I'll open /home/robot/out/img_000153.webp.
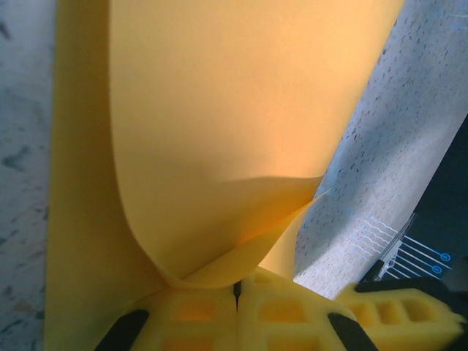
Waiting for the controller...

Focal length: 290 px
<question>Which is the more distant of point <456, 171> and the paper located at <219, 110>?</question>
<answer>point <456, 171></answer>
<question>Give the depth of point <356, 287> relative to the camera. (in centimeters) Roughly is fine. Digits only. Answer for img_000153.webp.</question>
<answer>13</answer>
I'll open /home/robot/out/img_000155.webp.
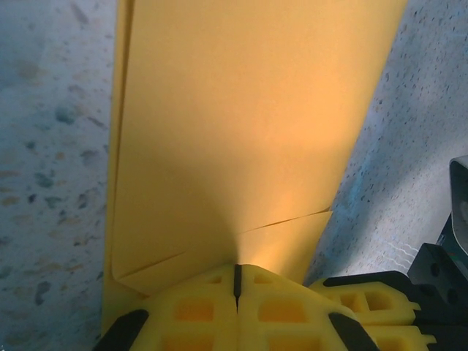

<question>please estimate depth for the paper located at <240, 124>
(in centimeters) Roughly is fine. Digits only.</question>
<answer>7</answer>
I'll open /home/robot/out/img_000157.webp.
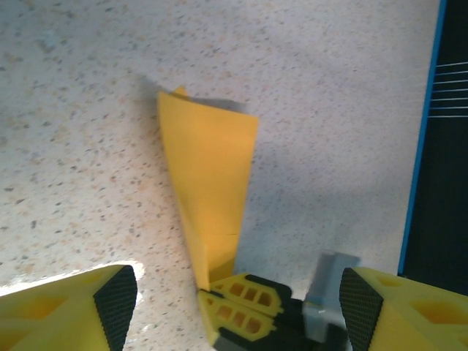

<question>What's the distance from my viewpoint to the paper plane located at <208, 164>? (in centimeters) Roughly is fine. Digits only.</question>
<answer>21</answer>
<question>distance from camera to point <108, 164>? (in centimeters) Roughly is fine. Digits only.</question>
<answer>17</answer>
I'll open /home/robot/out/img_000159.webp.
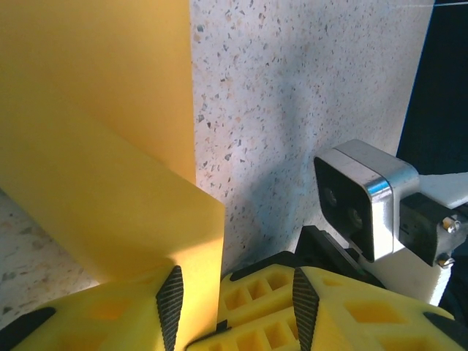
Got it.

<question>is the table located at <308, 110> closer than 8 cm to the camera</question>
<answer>no</answer>
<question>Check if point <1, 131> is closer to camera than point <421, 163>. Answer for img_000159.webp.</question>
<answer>yes</answer>
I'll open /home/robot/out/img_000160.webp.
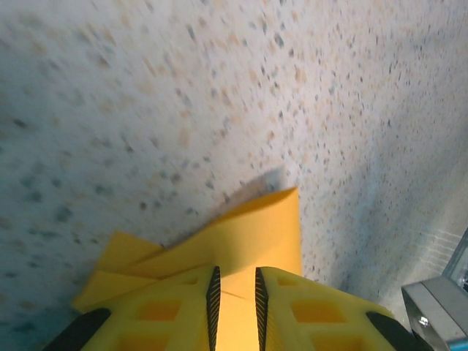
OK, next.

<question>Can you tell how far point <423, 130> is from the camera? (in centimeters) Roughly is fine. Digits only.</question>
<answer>22</answer>
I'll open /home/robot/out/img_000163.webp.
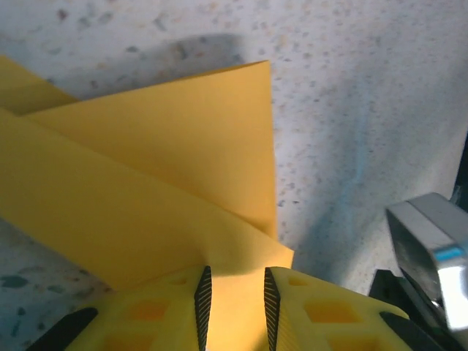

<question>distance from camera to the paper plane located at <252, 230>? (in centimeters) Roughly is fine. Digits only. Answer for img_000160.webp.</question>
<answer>10</answer>
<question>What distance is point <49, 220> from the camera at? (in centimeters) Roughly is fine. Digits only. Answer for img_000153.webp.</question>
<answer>4</answer>
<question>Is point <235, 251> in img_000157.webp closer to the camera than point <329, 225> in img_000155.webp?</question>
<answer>no</answer>
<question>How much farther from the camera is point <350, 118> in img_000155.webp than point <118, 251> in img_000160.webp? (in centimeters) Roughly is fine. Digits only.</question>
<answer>4</answer>
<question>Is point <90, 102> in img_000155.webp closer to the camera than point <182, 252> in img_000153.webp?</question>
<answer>yes</answer>
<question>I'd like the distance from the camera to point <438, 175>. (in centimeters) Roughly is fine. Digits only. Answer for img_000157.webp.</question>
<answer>61</answer>
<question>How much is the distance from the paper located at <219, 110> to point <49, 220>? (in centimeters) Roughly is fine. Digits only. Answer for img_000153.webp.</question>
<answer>4</answer>
